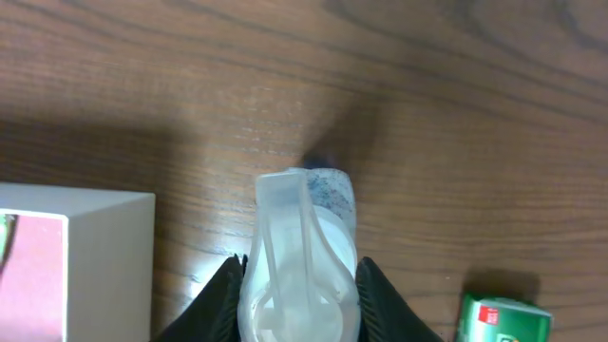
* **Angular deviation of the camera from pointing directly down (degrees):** 3°
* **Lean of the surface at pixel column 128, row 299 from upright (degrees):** 0°
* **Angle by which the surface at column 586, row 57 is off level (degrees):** 0°
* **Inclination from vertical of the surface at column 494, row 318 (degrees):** 81°
